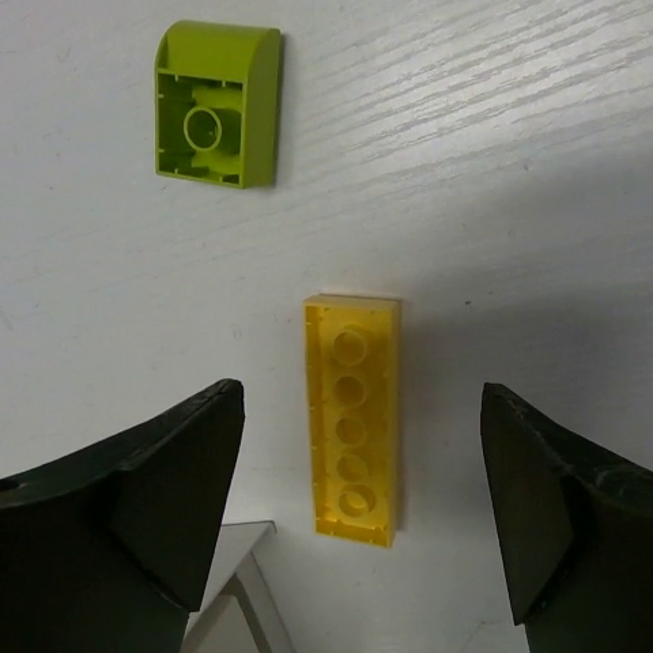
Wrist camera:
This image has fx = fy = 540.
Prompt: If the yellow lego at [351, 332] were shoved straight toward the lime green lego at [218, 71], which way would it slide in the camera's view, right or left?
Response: Left

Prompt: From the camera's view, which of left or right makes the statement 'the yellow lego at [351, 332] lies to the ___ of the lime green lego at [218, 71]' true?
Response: Right

